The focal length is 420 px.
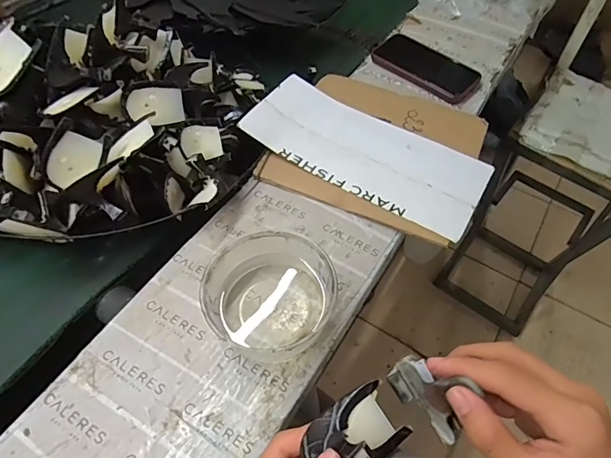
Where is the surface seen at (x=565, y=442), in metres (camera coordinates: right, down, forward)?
(0.140, 0.115, 0.217)

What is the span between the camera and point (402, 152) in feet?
1.72

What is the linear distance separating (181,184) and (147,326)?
162mm

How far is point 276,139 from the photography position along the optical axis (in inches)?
21.31

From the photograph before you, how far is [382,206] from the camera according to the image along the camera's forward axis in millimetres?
488

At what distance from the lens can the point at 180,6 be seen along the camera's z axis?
2.346ft

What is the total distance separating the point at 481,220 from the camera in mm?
1372

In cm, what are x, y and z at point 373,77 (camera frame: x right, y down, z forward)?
(10.4, -23.2, 64.2)

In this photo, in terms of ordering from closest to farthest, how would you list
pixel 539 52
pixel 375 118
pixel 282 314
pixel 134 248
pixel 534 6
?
pixel 282 314 → pixel 134 248 → pixel 375 118 → pixel 534 6 → pixel 539 52

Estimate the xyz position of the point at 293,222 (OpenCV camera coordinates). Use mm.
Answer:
(-13, -8, 491)

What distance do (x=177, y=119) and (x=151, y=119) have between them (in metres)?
0.03

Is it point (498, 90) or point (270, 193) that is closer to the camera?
point (270, 193)

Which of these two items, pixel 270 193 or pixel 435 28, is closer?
pixel 270 193

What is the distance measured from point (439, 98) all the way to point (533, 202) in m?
0.99

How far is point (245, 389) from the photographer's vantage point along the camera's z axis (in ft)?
1.28

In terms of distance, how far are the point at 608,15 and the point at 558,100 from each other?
1630 mm

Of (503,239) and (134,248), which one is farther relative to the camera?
(503,239)

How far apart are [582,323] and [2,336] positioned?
1.41 meters

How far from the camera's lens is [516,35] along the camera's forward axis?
69.4 centimetres

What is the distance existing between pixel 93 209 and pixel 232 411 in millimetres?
244

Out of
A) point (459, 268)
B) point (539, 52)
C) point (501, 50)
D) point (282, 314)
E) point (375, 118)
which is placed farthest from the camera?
point (539, 52)

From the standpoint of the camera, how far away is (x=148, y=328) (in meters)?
0.42

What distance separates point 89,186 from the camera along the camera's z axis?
43.6 centimetres
